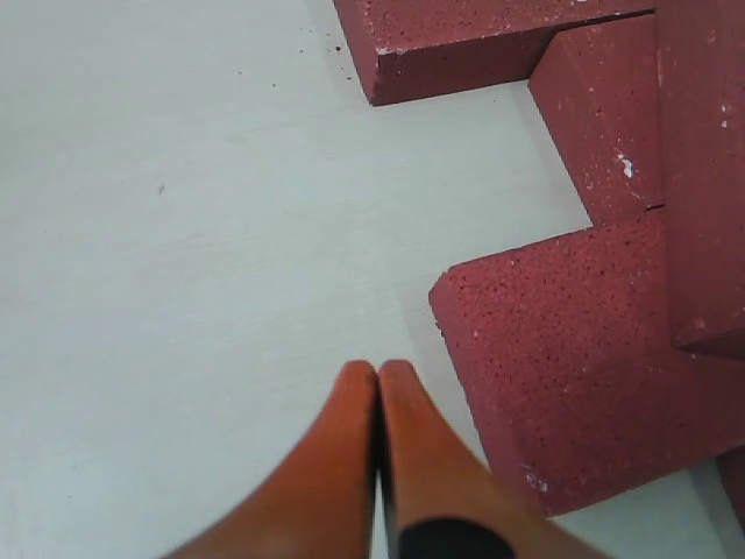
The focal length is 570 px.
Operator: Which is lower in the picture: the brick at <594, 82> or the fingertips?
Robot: the fingertips
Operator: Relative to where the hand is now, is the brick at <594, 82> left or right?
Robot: right
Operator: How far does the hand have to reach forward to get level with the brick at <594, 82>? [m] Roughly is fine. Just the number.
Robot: 0.25
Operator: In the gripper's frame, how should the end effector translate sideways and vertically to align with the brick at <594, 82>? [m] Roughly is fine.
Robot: right by 0.13, up by 0.05
